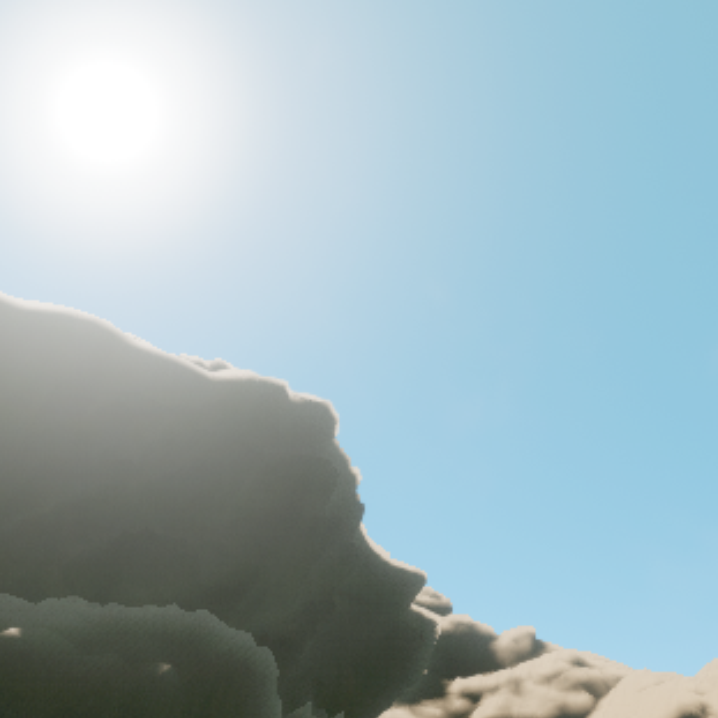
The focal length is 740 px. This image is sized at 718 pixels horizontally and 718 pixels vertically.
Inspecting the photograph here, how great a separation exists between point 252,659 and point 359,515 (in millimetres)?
29622

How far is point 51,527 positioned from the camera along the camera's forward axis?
30654 millimetres

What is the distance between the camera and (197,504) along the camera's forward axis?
114ft

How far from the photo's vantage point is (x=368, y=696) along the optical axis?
48.3 m

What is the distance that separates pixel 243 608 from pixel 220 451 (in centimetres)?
852

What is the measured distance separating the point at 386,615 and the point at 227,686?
119ft

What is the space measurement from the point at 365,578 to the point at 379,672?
7591mm

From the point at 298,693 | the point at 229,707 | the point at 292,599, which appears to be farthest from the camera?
the point at 292,599

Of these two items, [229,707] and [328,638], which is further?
[328,638]

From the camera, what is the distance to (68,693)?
13129 millimetres

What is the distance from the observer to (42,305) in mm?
37300

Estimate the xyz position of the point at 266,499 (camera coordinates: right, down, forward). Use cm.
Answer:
(-455, 756, 3804)

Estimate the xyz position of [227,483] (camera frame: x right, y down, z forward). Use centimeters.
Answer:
(-619, 639, 3632)

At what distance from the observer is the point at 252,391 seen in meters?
41.5

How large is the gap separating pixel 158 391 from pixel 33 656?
25.2 metres

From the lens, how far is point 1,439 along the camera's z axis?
1313 inches

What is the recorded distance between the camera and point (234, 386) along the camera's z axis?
4112 centimetres

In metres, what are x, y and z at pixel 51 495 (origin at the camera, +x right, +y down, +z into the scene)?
(-12.53, 6.01, 31.93)

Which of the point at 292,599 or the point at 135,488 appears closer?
the point at 135,488

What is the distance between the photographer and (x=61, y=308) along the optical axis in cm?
3735

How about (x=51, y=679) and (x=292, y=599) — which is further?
(x=292, y=599)

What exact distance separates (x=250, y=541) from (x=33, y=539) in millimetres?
10328

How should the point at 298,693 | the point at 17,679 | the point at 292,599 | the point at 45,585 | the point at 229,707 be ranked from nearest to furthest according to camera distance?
the point at 17,679
the point at 229,707
the point at 45,585
the point at 298,693
the point at 292,599
